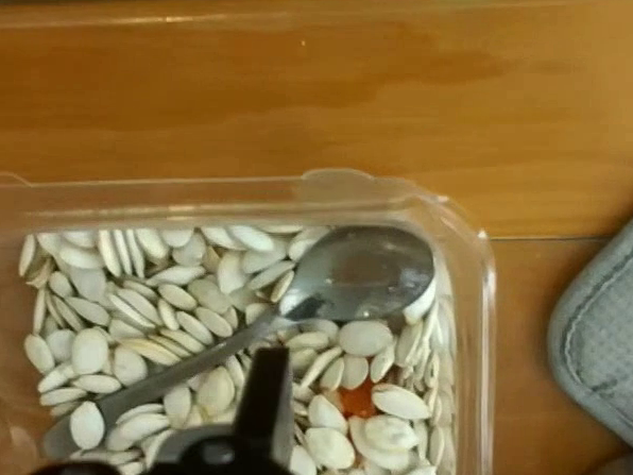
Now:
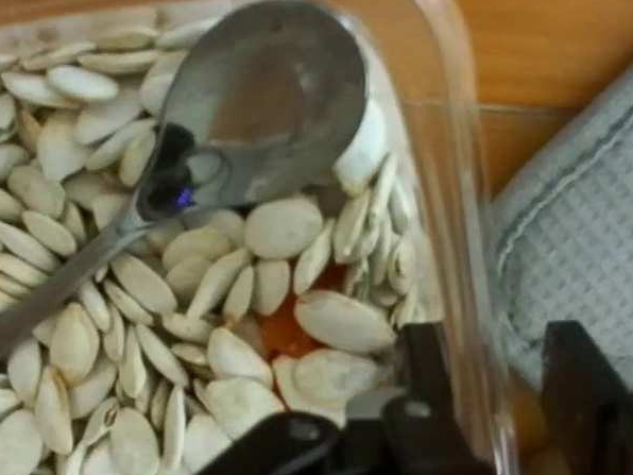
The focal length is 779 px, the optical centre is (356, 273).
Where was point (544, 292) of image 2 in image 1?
[599, 356]
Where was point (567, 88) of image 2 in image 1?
[601, 223]
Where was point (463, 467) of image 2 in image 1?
on the gripper
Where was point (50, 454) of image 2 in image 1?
out of view
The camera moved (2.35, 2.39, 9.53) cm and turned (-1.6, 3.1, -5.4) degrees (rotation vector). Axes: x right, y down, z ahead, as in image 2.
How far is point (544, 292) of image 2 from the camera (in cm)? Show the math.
Match in image 1: (599, 356)
Lens distortion: small
With the camera's turn undone = (599, 356) rotated by (1.6, -3.1, 5.4) degrees = (545, 353)
Shift in y = 353 - 292 = 61 px
Pixels from centre = 353 - 273 = 80 px
Depth = (focal length * move down - pixels from centre * move ahead) / shift = (779 * 2.39 - 80 * 9.53) / 61 = (1861.81 - 762.4) / 61 = 1099.41 / 61 = 18.0 cm
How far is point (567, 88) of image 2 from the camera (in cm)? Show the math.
Match in image 1: (601, 223)
Lens distortion: small
With the camera's turn undone = (601, 223) rotated by (1.6, -3.1, 5.4) degrees = (560, 223)
Shift in y = 223 - 88 = 135 px
Pixels from centre = 223 - 273 = -50 px
Depth = (focal length * move down - pixels from centre * move ahead) / shift = (779 * 2.39 - (-50) * 9.53) / 135 = (1861.81 - (-476.5)) / 135 = 2338.31 / 135 = 17.3 cm
